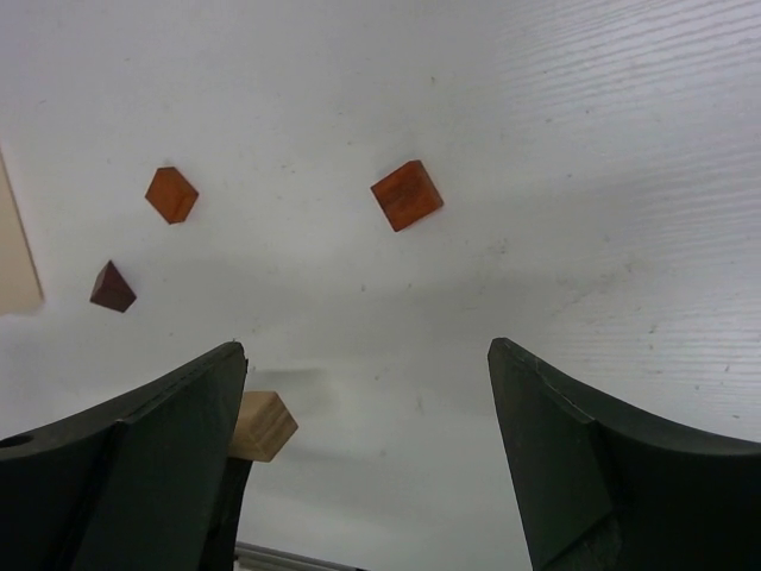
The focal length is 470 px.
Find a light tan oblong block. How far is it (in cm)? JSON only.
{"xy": [265, 425], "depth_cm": 27.4}
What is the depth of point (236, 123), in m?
0.306
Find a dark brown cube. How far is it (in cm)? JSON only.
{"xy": [408, 196], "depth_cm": 25.7}
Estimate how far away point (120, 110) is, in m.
0.345
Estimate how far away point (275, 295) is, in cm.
33.6
